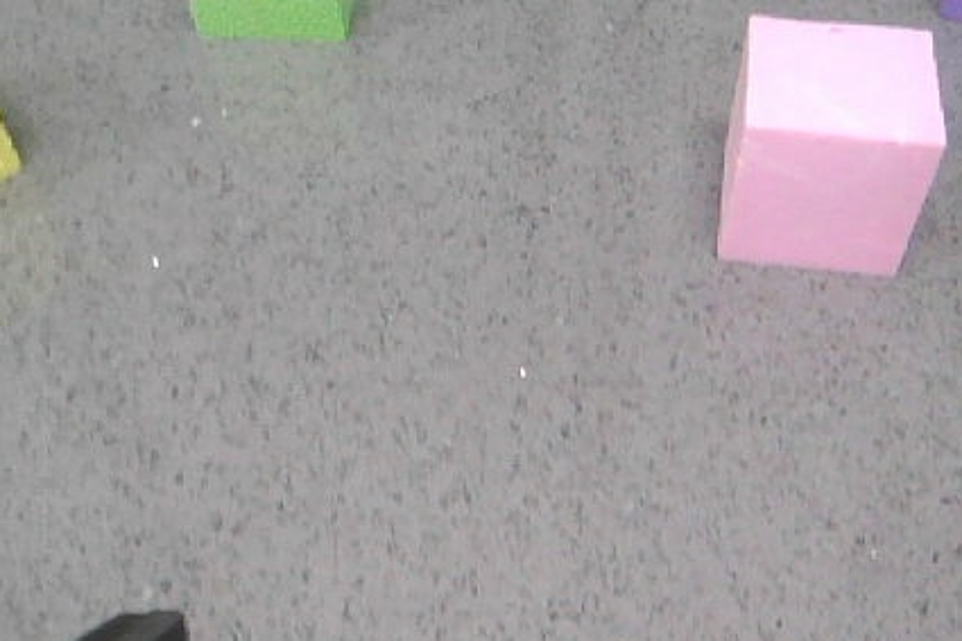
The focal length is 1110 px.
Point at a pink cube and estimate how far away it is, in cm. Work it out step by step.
Location: (836, 130)
Edges: (824, 267), (846, 26)
Apparent span = sqrt((846 - 824)^2 + (267 - 26)^2) = 242 px
Physical span: about 8.0 cm
Distance from the camera = focal length * physical span / apparent span = 1110 * 8.0 / 242 = 36.7 cm
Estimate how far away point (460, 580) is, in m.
0.31
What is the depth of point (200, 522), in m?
0.32
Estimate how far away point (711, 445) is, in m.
0.34
